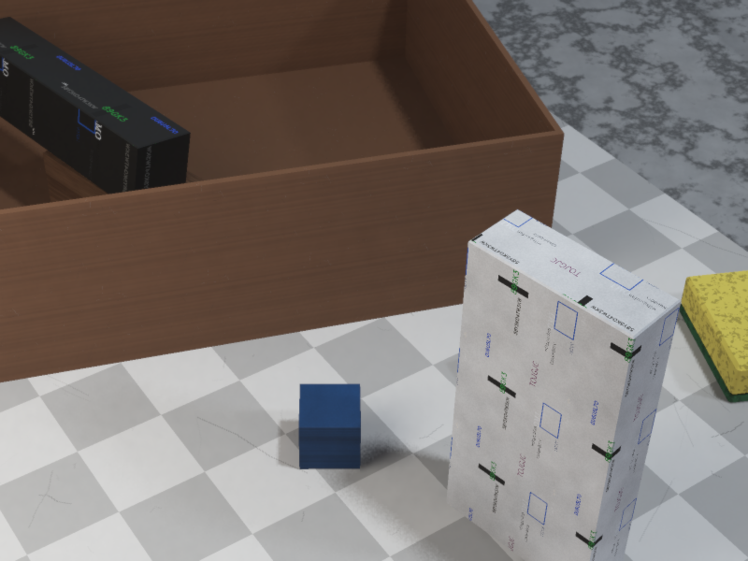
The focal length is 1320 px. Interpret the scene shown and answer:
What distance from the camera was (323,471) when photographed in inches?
28.64

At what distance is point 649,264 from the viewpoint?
872mm

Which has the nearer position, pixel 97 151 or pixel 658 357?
pixel 658 357

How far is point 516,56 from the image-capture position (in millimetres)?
2532

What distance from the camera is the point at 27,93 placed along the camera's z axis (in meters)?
0.853

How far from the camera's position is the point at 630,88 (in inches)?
96.53

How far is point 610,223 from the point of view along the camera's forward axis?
35.63 inches

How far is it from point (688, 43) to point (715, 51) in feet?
0.184

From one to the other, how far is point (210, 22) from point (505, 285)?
1.594ft

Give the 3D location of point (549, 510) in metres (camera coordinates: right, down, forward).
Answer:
(0.086, 0.112, 0.647)

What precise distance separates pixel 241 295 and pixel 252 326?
0.087 feet

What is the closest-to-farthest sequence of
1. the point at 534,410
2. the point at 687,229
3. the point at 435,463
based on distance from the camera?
the point at 534,410 < the point at 435,463 < the point at 687,229

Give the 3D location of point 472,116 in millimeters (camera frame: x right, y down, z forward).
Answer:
(69, -114, 920)

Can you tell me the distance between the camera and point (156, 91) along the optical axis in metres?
1.017

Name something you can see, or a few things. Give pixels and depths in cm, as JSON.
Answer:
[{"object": "block", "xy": [329, 426], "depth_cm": 70.8}]

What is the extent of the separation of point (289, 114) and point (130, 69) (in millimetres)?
126

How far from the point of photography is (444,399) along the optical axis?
77.2cm

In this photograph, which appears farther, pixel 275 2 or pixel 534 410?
pixel 275 2
